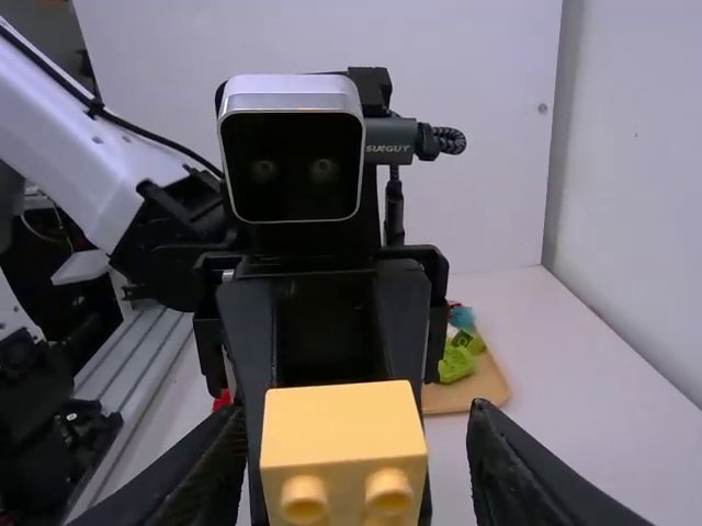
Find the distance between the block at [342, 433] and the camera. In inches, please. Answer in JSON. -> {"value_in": 3.2}
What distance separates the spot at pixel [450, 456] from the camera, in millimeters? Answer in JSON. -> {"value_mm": 463}
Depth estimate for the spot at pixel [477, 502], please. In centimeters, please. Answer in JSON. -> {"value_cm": 8.6}
